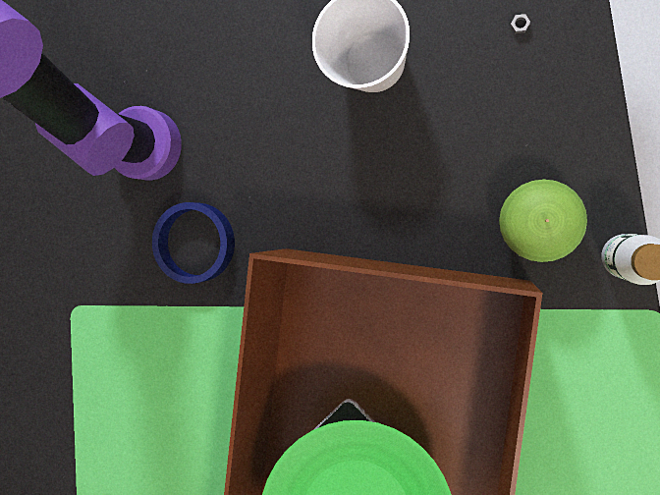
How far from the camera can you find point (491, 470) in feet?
2.199

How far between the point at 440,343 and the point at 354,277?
4.49 inches

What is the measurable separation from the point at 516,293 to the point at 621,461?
0.239 meters

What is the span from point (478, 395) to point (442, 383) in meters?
0.038

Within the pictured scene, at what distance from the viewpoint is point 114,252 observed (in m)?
0.761

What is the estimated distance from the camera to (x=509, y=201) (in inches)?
24.04

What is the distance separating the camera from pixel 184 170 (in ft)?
2.420

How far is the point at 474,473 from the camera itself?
674 millimetres

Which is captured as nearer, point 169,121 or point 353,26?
point 353,26

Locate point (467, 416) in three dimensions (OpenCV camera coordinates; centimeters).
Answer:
(14.4, 17.6, 67.4)

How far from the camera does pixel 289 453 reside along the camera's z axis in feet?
1.997

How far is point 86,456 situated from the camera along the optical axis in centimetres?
77.8

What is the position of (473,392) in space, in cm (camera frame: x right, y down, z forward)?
(14.9, 15.0, 67.1)

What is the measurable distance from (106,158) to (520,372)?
1.451 feet

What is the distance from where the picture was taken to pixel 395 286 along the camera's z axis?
2.248 feet

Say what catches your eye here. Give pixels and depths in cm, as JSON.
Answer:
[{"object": "bottle", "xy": [637, 258], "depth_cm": 53.9}, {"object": "cup", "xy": [361, 43], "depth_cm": 68.4}]
